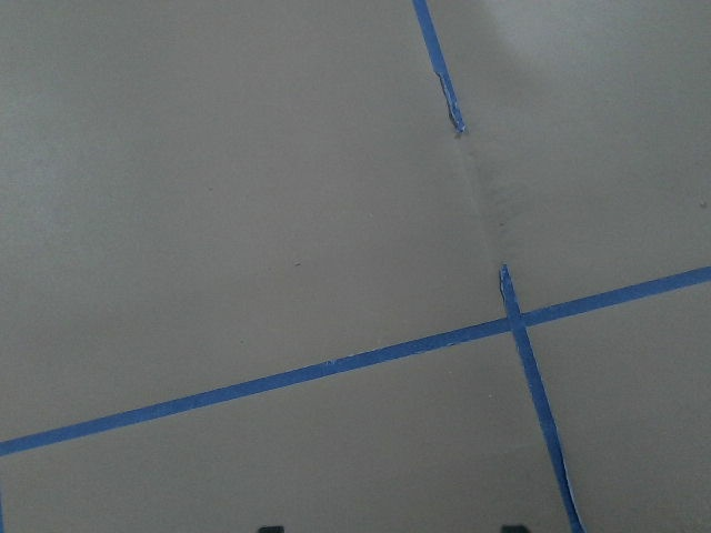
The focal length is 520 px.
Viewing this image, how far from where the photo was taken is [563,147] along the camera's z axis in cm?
38.4

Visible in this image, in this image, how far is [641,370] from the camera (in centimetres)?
35.3

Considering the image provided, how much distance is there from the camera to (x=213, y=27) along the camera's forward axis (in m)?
0.430

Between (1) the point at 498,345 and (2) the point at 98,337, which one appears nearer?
(1) the point at 498,345

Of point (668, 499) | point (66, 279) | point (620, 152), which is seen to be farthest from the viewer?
point (66, 279)

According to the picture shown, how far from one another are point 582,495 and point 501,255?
170 mm

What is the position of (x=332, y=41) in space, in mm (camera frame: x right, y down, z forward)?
(-19, -184, 417)

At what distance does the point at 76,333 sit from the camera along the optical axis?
0.399m

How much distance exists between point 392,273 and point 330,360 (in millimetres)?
78

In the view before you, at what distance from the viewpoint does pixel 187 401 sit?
0.382 m

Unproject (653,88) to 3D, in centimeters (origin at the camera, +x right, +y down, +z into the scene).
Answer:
(22.2, -13.5, 38.4)

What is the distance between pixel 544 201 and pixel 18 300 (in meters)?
0.414

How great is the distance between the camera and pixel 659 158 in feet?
1.231

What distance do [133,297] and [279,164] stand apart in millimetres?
152

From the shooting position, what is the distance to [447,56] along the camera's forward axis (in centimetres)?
40.5

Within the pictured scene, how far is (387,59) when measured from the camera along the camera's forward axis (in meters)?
0.409

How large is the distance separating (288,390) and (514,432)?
162 mm

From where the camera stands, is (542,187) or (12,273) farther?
(12,273)

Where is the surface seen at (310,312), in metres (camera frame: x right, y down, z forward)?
(-0.034, 0.032, 0.383)

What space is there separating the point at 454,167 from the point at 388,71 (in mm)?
95

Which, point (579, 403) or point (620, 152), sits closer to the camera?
point (579, 403)

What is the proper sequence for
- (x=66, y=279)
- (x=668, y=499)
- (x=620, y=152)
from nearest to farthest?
(x=668, y=499) < (x=620, y=152) < (x=66, y=279)

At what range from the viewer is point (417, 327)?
14.70 inches
